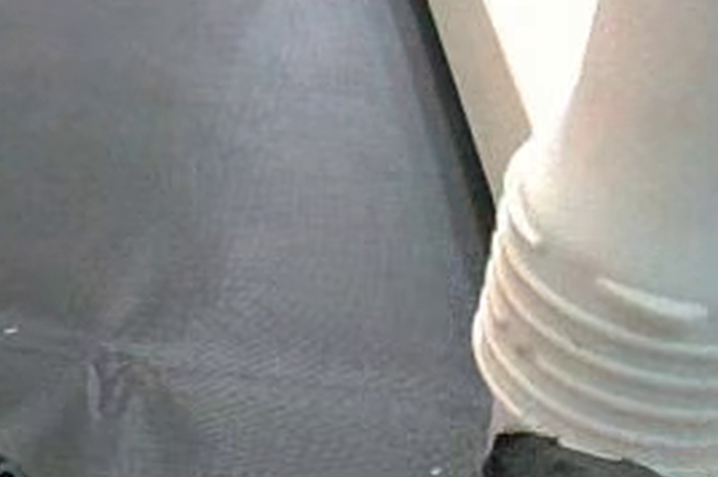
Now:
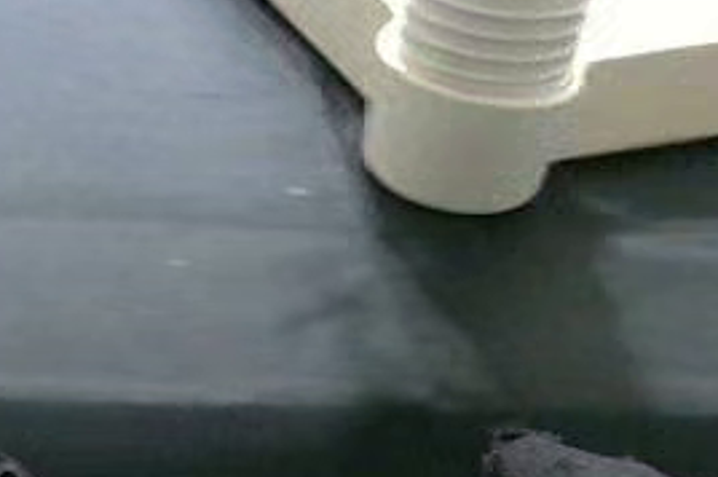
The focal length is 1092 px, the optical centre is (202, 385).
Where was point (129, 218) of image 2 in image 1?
[336, 409]
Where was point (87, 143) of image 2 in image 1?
[313, 282]
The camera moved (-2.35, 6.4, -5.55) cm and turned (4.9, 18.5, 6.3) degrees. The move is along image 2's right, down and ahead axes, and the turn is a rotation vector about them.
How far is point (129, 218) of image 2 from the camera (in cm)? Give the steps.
In image 1: (336, 409)
Lens distortion: small
Corrected for the turn = (336, 409) rotated by (-4.9, -18.5, -6.3) degrees = (-13, 509)
Shift in y = 509 - 218 = 291 px
Pixels from centre = 509 - 385 = 124 px
Depth = (focal length · move down - pixels from centre · move ahead) / shift = (1092 · 6.4 - 124 · (-5.55)) / 291 = (6988.8 - (-688.2)) / 291 = 7677 / 291 = 26.4 cm
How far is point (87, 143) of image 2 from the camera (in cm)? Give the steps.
In image 1: (313, 282)
Lens distortion: small
Corrected for the turn = (313, 282) rotated by (-4.9, -18.5, -6.3) degrees = (-50, 383)
Shift in y = 383 - 143 = 240 px
Pixels from centre = 383 - 385 = -2 px
Depth = (focal length · move down - pixels from centre · move ahead) / shift = (1092 · 6.4 - (-2) · (-5.55)) / 240 = (6988.8 - 11.1) / 240 = 6977.7 / 240 = 29.1 cm
